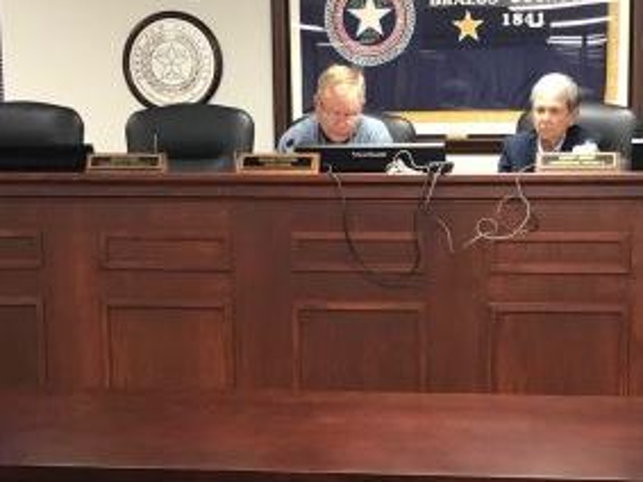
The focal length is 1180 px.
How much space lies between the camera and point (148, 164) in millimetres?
3616

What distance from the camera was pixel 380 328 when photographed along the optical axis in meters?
3.35

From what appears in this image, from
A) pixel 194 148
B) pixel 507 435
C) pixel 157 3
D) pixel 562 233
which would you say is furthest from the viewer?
pixel 157 3

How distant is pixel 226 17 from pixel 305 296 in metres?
2.88

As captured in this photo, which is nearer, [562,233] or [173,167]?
[562,233]

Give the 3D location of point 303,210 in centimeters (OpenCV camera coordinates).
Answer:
(-5, -9, 337)

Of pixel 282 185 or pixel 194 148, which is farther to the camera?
pixel 194 148

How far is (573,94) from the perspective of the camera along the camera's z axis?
4093 mm

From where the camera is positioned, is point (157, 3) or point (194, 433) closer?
point (194, 433)

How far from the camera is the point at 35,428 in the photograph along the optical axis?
2.09m

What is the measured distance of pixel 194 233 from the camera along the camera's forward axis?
344cm

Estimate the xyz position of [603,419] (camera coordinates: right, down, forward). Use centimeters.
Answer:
(50, 32, 207)

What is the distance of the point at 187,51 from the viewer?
5.99m

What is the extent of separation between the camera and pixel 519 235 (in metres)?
3.25

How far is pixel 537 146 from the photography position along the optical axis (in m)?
4.20

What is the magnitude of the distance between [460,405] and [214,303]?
135cm

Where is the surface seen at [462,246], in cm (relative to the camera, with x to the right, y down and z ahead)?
(40, 2, 330)

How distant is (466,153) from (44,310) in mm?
2743

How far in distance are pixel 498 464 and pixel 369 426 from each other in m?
0.34

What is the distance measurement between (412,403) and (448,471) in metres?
0.51

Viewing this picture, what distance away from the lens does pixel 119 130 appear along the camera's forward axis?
6.11 m

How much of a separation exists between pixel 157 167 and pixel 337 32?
7.94 ft

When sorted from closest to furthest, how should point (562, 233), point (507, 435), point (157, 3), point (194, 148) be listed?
1. point (507, 435)
2. point (562, 233)
3. point (194, 148)
4. point (157, 3)
